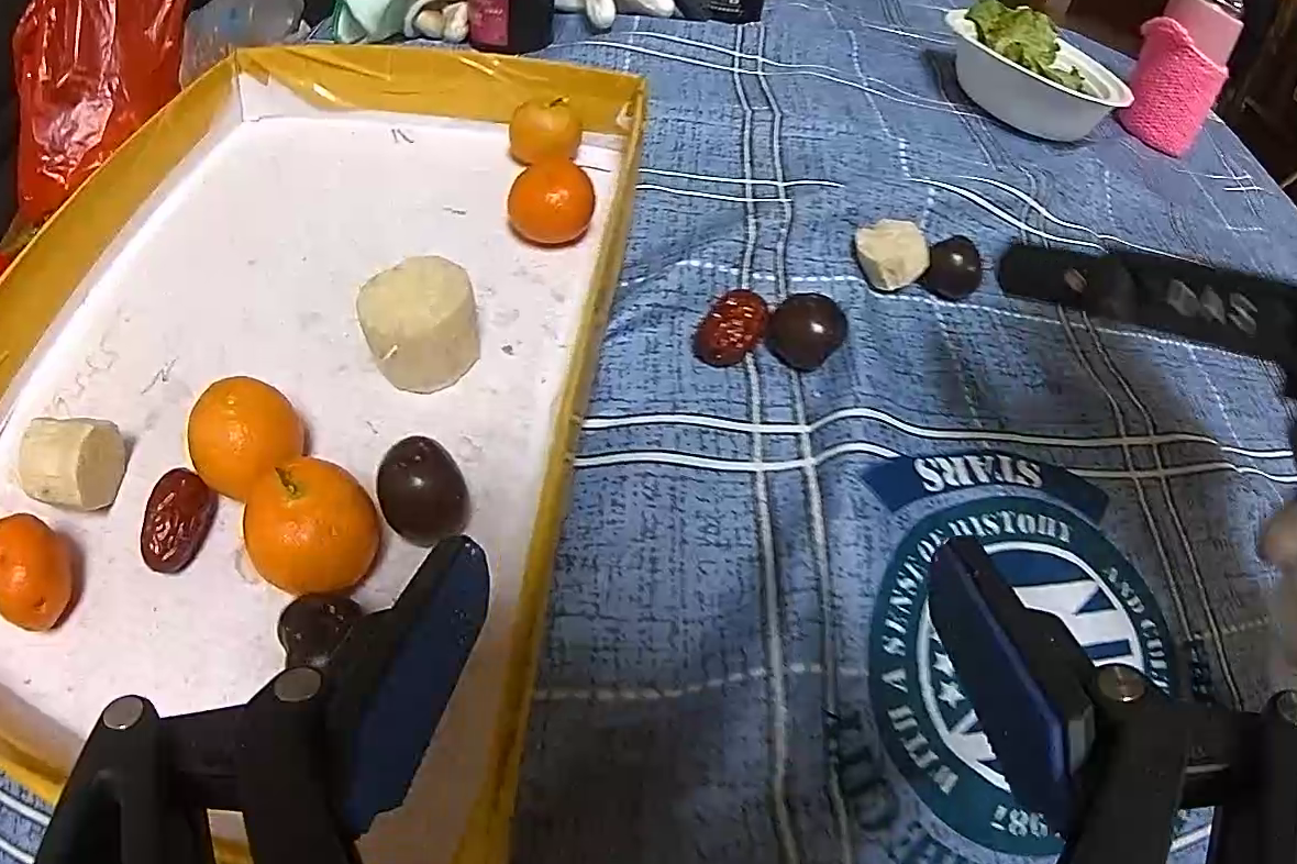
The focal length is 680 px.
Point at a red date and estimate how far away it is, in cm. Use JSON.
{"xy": [731, 325], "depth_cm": 22.8}
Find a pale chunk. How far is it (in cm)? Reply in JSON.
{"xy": [890, 254], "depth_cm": 26.3}
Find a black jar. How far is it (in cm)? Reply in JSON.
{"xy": [508, 1], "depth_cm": 35.8}
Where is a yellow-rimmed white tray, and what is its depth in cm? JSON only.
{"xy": [425, 78], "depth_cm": 28.9}
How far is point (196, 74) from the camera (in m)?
0.689
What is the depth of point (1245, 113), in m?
2.428
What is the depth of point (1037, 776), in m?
0.065
